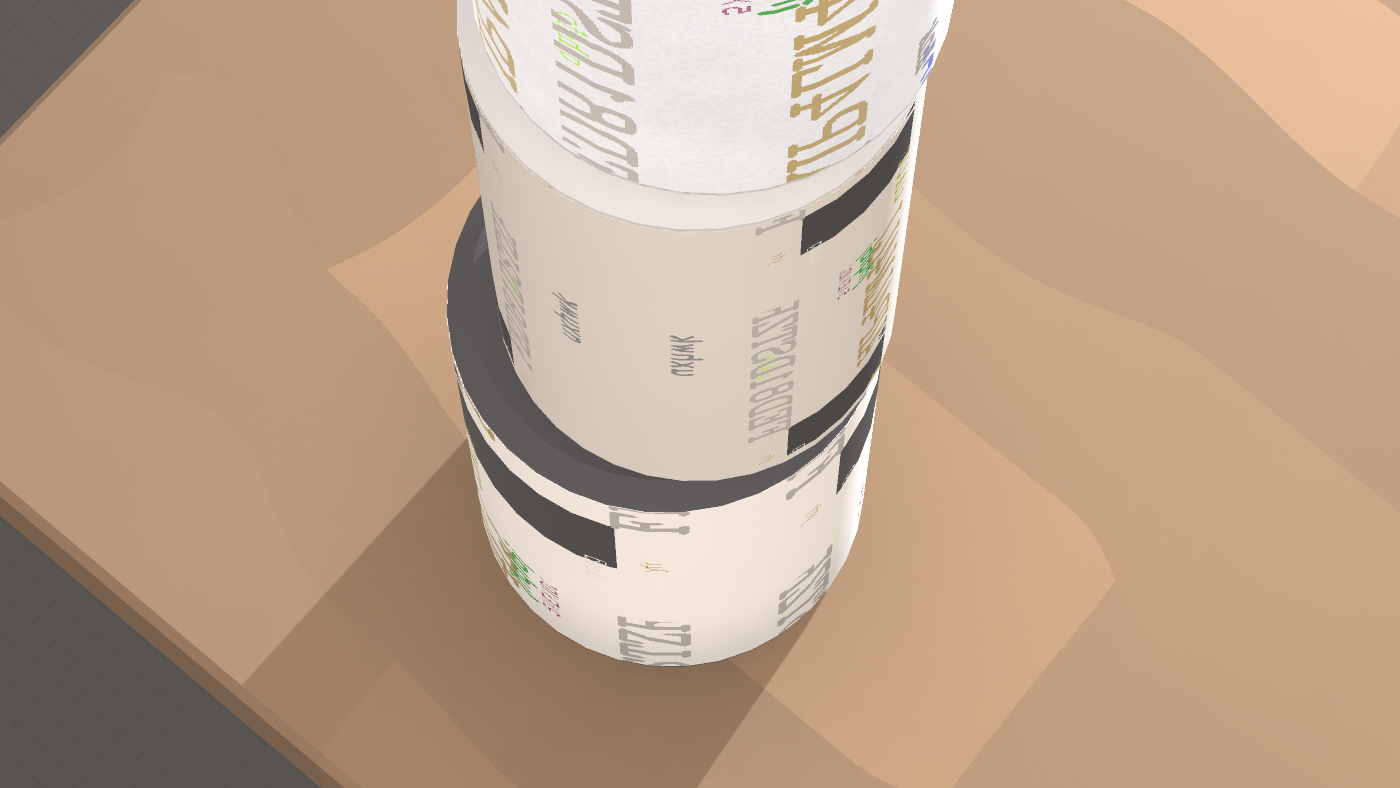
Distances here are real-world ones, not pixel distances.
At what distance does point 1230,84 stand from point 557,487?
0.20 m

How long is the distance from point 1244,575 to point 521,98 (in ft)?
0.90

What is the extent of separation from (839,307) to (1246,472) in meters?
0.20

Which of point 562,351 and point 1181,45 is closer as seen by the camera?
point 562,351

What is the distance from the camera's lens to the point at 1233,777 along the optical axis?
0.73m

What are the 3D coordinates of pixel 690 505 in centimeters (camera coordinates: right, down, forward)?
(-0.2, 1.8, 63.9)

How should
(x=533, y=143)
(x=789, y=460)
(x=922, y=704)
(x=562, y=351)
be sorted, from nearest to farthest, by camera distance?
(x=533, y=143)
(x=562, y=351)
(x=789, y=460)
(x=922, y=704)

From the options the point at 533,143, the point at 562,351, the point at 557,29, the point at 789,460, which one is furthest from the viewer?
the point at 789,460

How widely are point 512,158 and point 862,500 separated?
0.22 metres

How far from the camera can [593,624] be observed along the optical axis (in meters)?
0.72

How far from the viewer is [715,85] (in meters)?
0.48

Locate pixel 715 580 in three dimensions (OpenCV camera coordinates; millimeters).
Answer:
(3, 33, 682)

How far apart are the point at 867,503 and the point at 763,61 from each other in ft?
0.93

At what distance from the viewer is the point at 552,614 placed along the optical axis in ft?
2.39

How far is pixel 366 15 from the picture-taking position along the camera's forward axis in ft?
2.57

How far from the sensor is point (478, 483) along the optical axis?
709 mm

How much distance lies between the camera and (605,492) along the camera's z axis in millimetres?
639

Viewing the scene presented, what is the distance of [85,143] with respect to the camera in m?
0.77

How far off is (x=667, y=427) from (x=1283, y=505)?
7.34 inches

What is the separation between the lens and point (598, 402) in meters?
0.61

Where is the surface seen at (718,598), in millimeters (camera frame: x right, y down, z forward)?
(3, 37, 693)

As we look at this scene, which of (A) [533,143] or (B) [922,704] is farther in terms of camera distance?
(B) [922,704]
